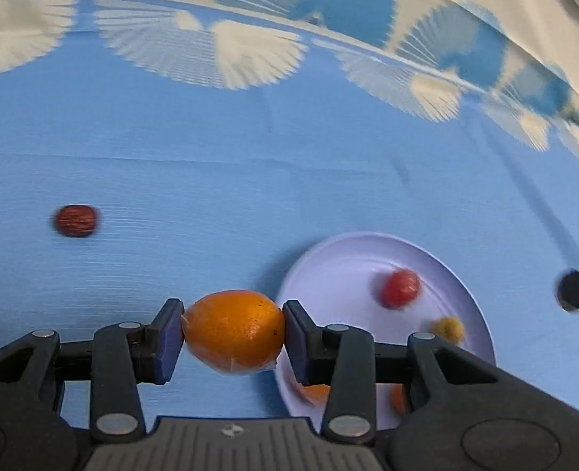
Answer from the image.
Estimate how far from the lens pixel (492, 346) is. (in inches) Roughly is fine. 12 inches
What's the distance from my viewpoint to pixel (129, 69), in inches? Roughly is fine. 15 inches
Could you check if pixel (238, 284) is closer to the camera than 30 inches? yes
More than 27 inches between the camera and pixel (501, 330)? no
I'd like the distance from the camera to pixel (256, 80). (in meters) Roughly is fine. 0.43 meters
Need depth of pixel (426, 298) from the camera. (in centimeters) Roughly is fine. 34 centimeters
